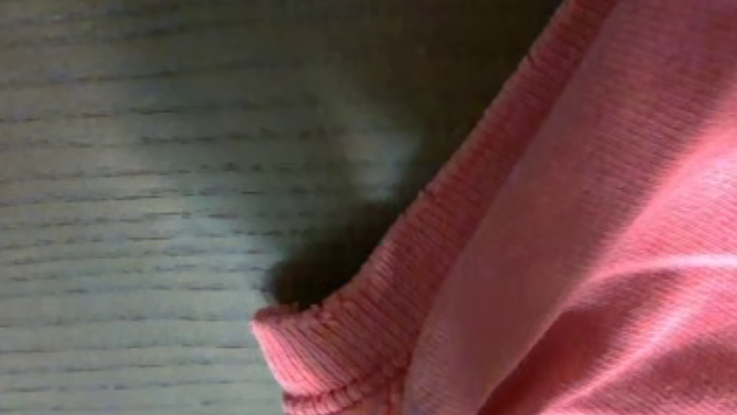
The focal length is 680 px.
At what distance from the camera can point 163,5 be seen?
83mm

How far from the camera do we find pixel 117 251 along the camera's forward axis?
0.341 ft

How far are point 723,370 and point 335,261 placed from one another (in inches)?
2.31

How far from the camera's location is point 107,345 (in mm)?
114

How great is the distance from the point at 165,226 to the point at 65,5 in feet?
0.103

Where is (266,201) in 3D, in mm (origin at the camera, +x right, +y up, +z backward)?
(-14, 1, -95)

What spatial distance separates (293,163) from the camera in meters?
0.091

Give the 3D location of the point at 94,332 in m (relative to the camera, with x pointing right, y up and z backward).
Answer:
(-0.043, -0.020, -0.113)

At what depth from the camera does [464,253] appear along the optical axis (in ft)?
0.293

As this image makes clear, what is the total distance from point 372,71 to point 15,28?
0.043 m

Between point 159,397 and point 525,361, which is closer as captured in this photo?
point 525,361

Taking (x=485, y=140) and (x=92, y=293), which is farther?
(x=92, y=293)

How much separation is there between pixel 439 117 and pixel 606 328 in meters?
0.037

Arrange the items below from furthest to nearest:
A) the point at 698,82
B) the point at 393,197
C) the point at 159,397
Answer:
the point at 159,397, the point at 393,197, the point at 698,82

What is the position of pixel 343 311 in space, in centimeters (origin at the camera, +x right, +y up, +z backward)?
(-0.3, -1.5, -9.7)

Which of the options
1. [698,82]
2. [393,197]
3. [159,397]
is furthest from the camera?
[159,397]

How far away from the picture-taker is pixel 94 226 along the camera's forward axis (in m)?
0.102

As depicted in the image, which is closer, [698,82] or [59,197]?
[698,82]

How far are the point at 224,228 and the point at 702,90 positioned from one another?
0.065 m

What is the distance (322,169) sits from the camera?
3.59 inches

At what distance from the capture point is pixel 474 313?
0.088 m

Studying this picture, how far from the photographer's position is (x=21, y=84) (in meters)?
0.091
